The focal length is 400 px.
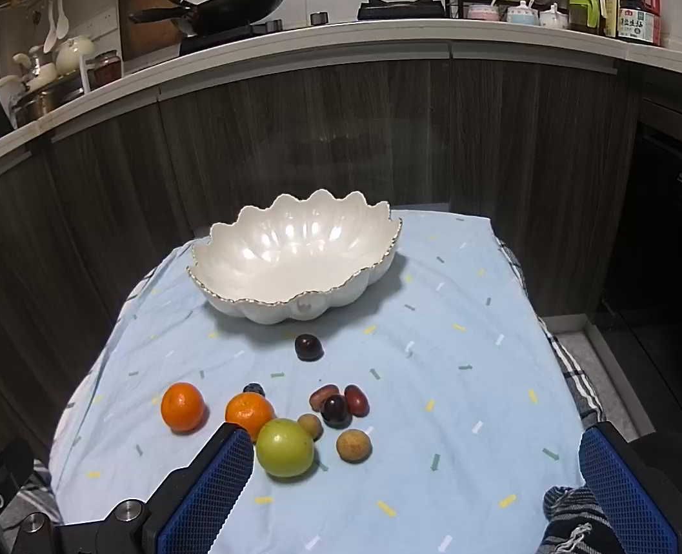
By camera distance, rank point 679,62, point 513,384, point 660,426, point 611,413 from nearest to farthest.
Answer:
point 513,384
point 679,62
point 660,426
point 611,413

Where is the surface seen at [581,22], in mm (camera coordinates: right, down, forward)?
(542, -648, 697)

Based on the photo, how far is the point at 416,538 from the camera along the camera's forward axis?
0.234 meters

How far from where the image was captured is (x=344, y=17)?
42.17 inches

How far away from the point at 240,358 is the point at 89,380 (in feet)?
0.708

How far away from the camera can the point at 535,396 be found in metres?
0.317

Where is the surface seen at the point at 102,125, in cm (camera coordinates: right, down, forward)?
(-55.2, -34.5, 73.9)

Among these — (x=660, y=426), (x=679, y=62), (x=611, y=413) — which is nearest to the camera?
(x=679, y=62)

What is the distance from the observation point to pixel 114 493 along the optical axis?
0.291 meters

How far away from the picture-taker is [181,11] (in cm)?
72.8

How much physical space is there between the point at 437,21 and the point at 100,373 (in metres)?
0.744

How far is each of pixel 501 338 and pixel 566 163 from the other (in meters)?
0.553

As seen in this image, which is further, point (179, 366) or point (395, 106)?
point (395, 106)

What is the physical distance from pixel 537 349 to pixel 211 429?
331 mm

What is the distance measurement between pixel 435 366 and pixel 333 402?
0.112 meters

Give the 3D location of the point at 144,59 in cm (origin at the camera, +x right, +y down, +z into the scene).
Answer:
(-71.5, -75.2, 111.7)

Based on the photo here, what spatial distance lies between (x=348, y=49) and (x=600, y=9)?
65.2cm

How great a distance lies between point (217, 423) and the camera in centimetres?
35.6

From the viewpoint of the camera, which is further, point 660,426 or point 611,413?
point 611,413

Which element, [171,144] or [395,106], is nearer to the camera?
[395,106]

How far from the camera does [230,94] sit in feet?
2.328

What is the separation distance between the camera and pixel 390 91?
0.691 metres

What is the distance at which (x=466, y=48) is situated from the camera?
62.5 cm
